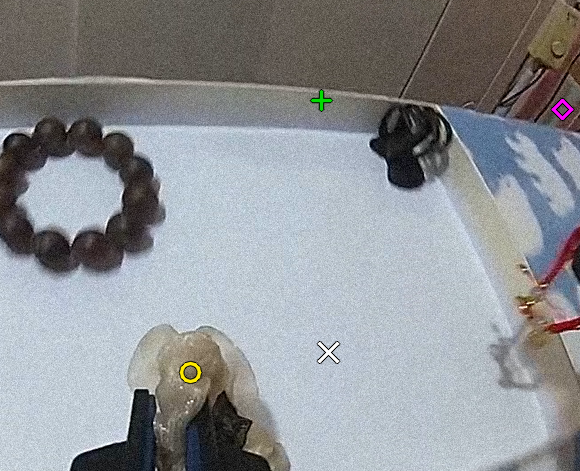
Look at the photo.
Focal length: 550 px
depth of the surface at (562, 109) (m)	1.189
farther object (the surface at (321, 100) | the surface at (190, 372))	surface at (321, 100)
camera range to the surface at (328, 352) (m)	0.273
